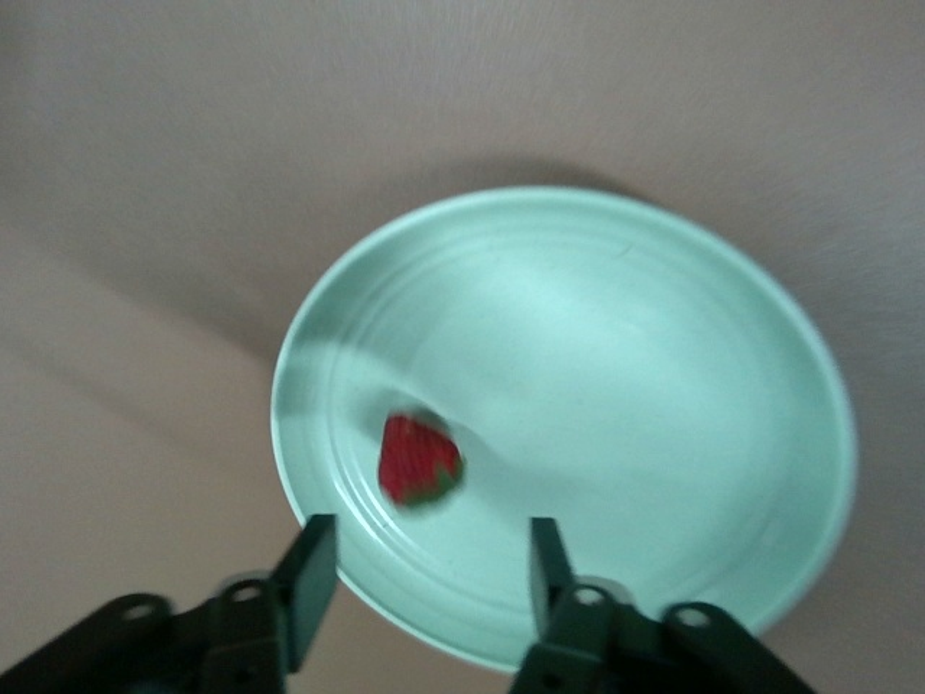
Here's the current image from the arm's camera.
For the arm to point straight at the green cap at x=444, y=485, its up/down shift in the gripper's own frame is 0.8 centimetres up.
